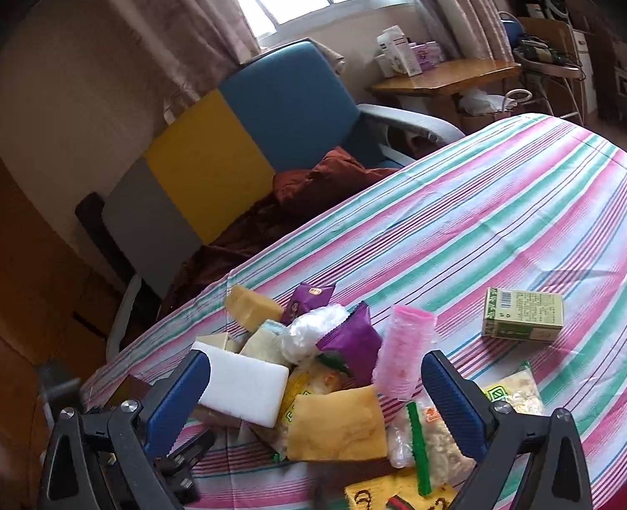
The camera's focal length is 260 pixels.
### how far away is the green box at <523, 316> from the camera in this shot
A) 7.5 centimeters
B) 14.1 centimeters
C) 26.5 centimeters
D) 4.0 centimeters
B) 14.1 centimeters

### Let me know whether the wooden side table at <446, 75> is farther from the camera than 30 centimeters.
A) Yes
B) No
A) Yes

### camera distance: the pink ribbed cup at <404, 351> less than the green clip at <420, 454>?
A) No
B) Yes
A) No

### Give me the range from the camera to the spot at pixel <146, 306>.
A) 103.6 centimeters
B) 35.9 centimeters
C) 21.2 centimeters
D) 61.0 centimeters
A) 103.6 centimeters

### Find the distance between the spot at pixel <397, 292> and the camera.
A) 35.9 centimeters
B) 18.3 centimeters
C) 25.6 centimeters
C) 25.6 centimeters

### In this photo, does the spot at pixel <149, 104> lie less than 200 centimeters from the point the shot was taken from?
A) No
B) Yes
B) Yes

